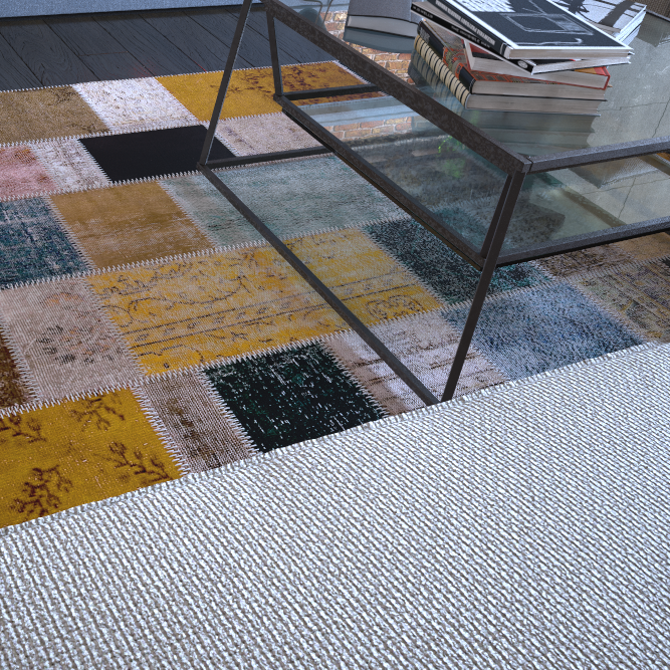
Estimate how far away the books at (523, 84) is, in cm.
134.6
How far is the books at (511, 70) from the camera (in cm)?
133.6
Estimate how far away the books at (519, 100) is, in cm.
136.1
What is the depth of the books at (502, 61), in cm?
132.4
